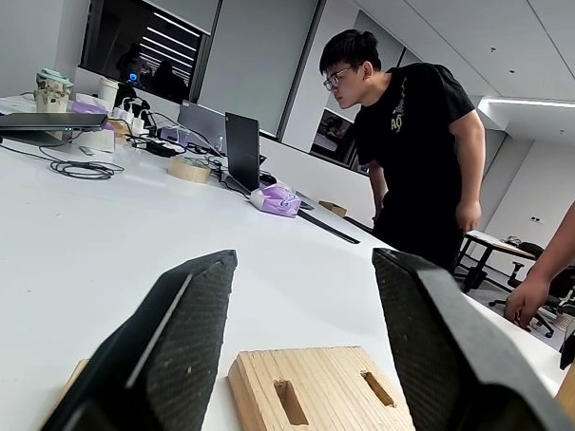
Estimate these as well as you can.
What's the range from the camera to the laptop near (240, 151)? I need it in millimeters. Use a full sentence.
The z-distance from the camera to the laptop near (240, 151) is 1058 mm.

In three-dimensional space, how far apart are the seat board near (324, 395) and the laptop near (240, 151)? I need it in millimeters. Use a full sentence.
The 3D distance between the seat board near (324, 395) and the laptop near (240, 151) comes to 947 mm.

How far is the spot at (280, 354) located from the spot at (67, 89)? I need it in millimeters. Use a full sentence.
The direct distance between the spot at (280, 354) and the spot at (67, 89) works out to 1080 mm.

How far into the scene is the spot at (67, 89), counting from the camera? I need it in millimeters. Use a full sentence.
From the look of it, the spot at (67, 89) is 928 mm from the camera.

